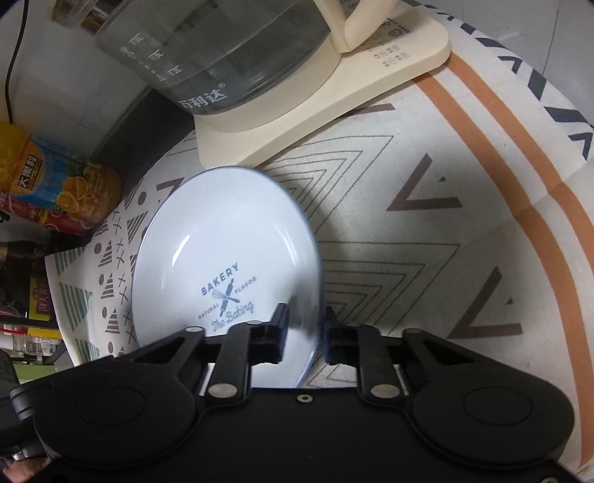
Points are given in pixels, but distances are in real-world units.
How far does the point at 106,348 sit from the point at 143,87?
0.334m

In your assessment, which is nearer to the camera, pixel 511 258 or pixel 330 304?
pixel 511 258

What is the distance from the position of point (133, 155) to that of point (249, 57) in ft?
0.844

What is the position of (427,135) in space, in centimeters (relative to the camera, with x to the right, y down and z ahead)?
(8.1, -7.2, 15.9)

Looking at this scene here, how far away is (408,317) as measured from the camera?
14.2cm

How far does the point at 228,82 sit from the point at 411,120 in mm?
121

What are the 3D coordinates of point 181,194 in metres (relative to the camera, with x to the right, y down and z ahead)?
(-0.093, -0.038, 0.193)

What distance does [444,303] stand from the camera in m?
0.135

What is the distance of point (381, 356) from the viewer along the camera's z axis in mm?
74

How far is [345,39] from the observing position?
0.148m

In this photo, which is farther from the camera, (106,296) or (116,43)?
(106,296)

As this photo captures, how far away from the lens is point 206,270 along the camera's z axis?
0.200 m

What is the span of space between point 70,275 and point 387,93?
1.490 ft

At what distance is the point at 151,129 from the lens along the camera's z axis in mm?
286

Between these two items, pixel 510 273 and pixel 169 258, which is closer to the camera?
pixel 510 273

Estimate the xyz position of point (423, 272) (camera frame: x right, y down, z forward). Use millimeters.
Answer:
(66, 15, 144)

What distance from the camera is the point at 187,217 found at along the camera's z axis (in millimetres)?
201

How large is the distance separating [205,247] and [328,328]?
0.436 feet

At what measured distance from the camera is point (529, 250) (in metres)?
0.118

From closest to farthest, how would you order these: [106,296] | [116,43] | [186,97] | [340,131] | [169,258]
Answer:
[116,43]
[186,97]
[340,131]
[169,258]
[106,296]

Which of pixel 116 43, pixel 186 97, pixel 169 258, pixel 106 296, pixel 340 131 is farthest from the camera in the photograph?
pixel 106 296

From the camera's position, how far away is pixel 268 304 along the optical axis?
0.165 meters

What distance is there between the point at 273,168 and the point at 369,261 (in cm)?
10.0
